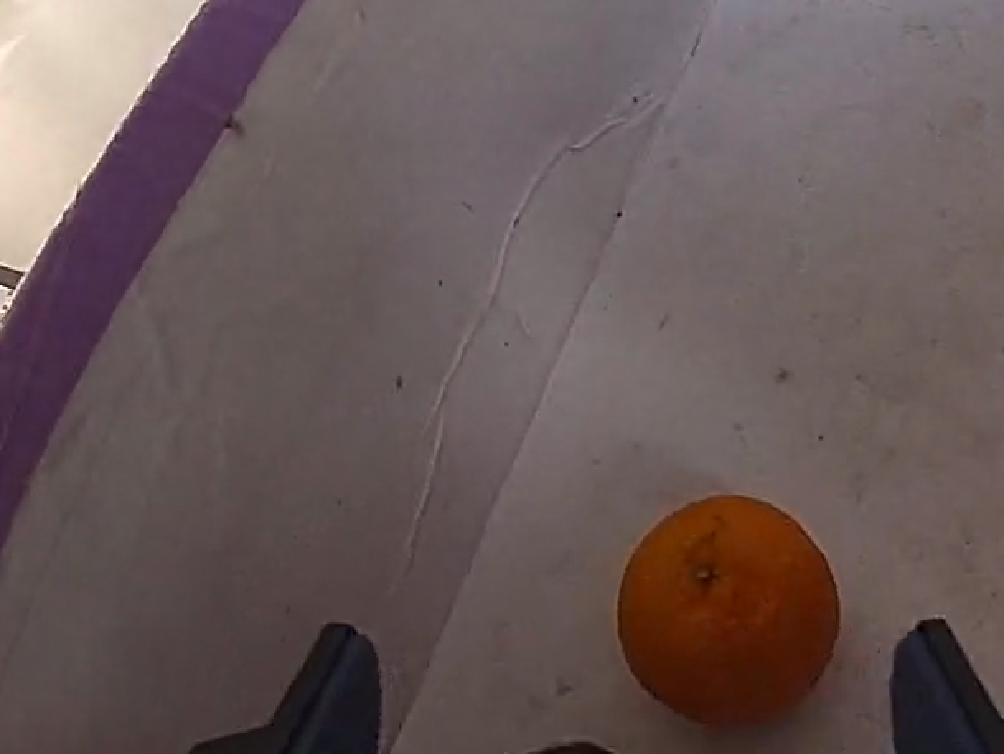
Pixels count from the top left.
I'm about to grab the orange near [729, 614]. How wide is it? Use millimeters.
Somewhere near 36 millimeters.

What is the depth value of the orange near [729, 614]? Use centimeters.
About 15.7 centimeters.

